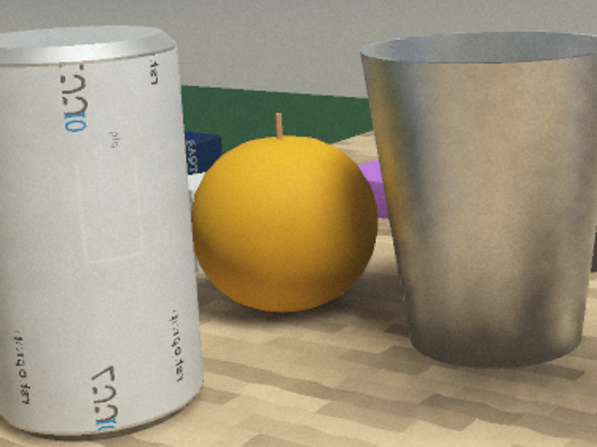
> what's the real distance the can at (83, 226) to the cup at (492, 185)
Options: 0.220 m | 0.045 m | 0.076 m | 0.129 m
0.129 m
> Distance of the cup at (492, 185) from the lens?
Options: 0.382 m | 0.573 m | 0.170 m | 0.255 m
0.382 m
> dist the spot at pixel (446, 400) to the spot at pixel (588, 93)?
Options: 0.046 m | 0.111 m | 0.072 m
0.111 m
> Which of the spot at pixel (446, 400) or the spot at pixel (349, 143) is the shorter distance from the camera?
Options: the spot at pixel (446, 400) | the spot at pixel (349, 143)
the spot at pixel (446, 400)
